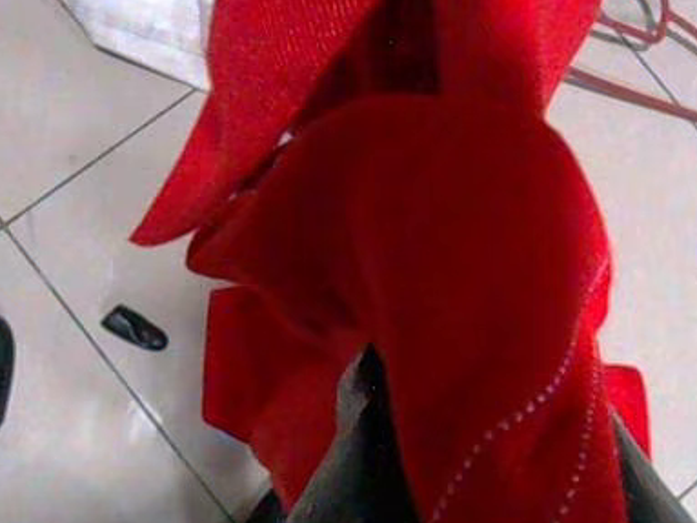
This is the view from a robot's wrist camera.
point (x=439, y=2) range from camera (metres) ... 0.081
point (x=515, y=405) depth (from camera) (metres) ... 0.055
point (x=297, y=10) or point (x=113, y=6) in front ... point (x=297, y=10)
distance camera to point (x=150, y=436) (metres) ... 0.654
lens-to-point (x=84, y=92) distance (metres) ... 0.701
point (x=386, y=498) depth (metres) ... 0.059
